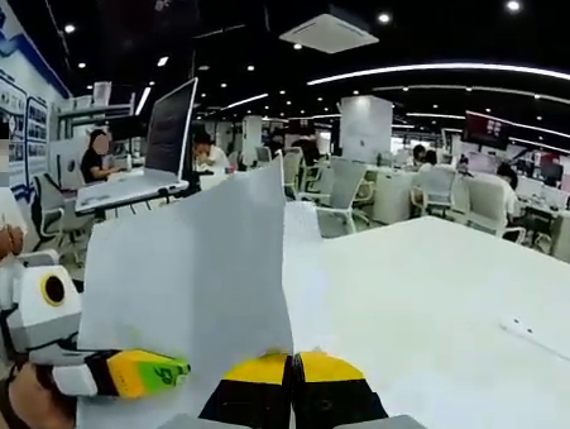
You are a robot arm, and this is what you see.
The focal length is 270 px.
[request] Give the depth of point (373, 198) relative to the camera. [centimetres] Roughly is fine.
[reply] Around 375 centimetres.
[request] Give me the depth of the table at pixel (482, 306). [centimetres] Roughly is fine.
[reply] The camera is 34 centimetres from the table at pixel (482, 306).
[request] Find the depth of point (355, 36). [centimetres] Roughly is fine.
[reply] The camera is 269 centimetres from point (355, 36).
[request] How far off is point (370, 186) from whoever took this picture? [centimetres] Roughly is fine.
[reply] That's 369 centimetres.
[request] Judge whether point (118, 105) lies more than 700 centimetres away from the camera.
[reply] No.
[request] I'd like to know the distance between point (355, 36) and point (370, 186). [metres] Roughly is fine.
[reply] ~2.12 metres
